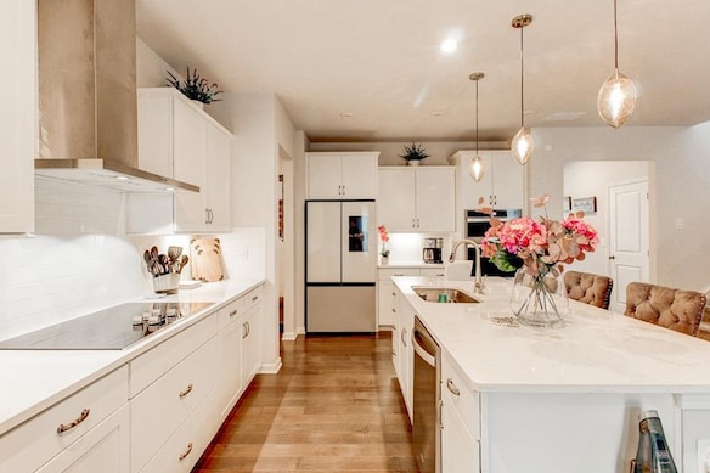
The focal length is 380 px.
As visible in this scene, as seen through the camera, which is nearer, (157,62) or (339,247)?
(157,62)

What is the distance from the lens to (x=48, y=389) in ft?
3.57

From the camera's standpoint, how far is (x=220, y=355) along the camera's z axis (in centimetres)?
250

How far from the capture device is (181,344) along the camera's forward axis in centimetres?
190

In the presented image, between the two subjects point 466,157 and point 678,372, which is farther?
point 466,157

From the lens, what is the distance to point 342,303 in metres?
5.02

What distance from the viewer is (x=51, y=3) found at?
1651 millimetres

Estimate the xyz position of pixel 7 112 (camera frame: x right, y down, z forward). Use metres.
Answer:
(-1.19, -0.43, 1.26)

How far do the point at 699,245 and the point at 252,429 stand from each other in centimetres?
600

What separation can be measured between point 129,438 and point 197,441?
2.50ft

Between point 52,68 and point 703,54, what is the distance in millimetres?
4308

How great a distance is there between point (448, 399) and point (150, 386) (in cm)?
124

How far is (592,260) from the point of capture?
6.72 metres

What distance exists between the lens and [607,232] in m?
6.46

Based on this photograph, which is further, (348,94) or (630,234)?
(630,234)

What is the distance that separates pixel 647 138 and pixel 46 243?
6.52 meters

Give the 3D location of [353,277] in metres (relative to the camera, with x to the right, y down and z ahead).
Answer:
(-0.03, 0.54, 5.04)

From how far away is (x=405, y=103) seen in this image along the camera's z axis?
4.05m

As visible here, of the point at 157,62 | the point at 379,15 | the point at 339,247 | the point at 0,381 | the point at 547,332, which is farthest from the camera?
the point at 339,247

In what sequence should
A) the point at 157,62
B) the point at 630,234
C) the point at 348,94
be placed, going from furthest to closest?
the point at 630,234
the point at 348,94
the point at 157,62

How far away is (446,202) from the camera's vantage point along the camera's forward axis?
5435mm

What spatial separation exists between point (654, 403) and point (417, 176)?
14.5 ft

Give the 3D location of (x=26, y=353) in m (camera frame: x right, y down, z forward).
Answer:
(-1.23, 0.44, 1.39)
